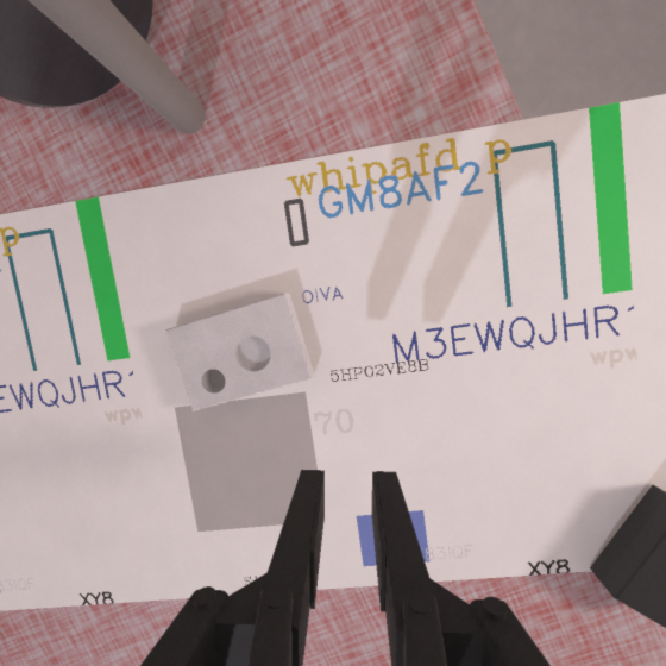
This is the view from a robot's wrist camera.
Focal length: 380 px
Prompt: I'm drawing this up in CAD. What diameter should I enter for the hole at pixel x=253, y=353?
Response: about 1.7 cm

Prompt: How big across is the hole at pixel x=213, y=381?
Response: about 1.2 cm

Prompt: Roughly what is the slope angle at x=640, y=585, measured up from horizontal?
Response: about 0 degrees

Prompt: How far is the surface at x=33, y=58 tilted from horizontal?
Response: about 90 degrees

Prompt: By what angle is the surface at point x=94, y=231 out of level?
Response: about 0 degrees

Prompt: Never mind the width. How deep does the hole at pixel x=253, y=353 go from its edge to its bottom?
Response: about 0.3 cm

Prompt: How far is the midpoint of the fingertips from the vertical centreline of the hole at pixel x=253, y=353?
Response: about 6.5 cm

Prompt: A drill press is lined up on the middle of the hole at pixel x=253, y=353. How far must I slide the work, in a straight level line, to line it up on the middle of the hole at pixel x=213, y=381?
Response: about 2.5 cm

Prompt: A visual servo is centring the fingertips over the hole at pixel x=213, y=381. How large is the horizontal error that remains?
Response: about 7.4 cm

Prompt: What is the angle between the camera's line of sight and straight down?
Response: about 8 degrees

